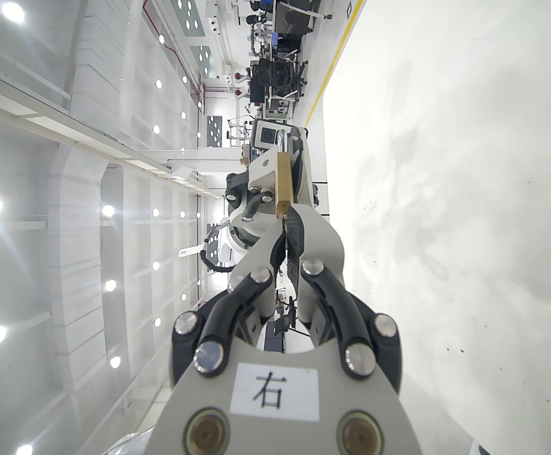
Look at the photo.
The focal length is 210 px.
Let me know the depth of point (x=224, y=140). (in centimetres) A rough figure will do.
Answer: 634 centimetres.
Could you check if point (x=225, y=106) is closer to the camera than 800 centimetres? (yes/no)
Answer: Yes.
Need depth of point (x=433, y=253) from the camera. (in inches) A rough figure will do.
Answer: 9 inches.
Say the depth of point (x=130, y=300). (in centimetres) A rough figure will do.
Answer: 395 centimetres.
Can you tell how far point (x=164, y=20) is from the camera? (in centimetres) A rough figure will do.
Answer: 472 centimetres.
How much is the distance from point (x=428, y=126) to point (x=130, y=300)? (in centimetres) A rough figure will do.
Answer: 521 centimetres.
